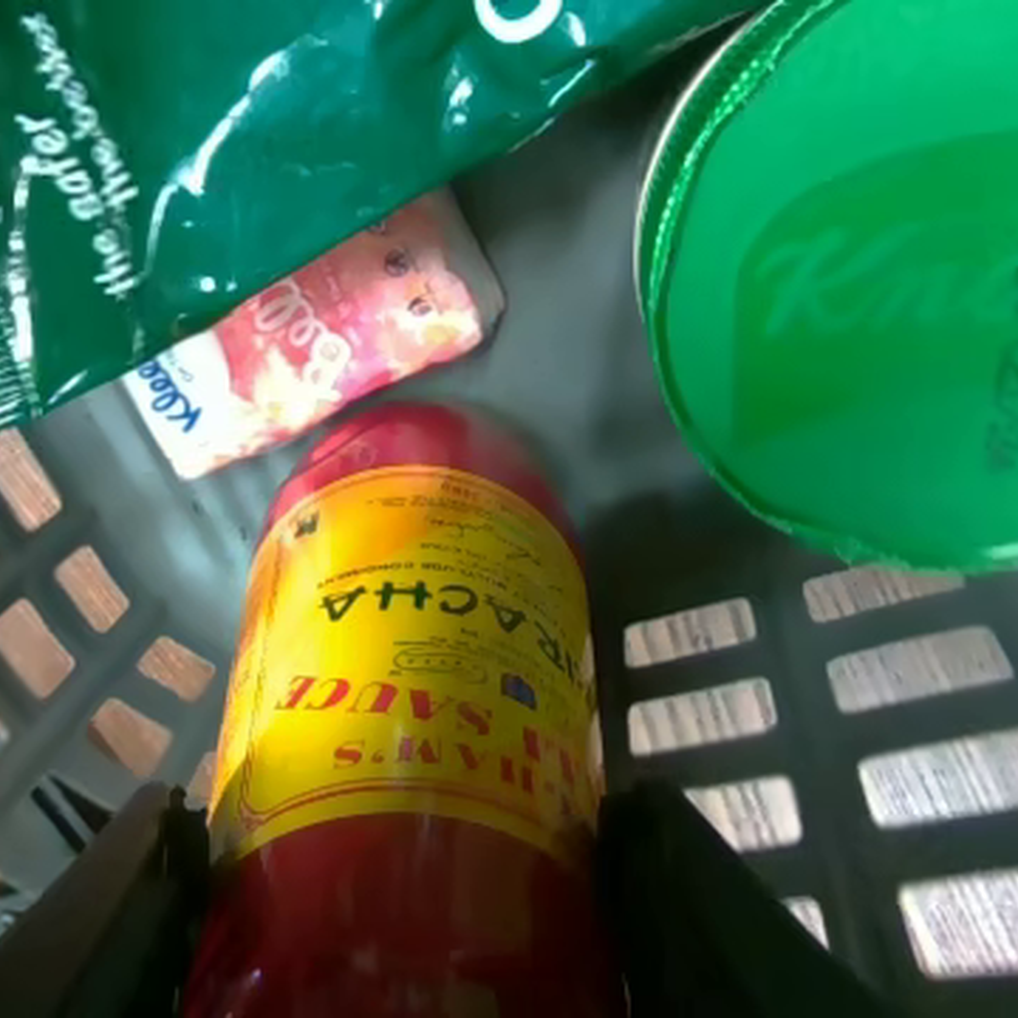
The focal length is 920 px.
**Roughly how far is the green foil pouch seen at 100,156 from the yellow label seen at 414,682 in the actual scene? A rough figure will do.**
3 inches.

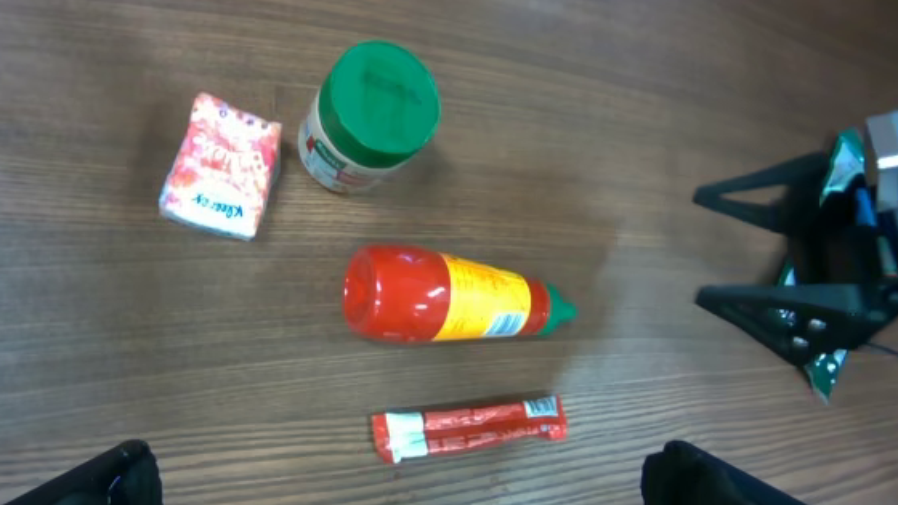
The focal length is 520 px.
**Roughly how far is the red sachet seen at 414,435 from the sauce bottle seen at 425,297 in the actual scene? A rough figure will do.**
4 inches.

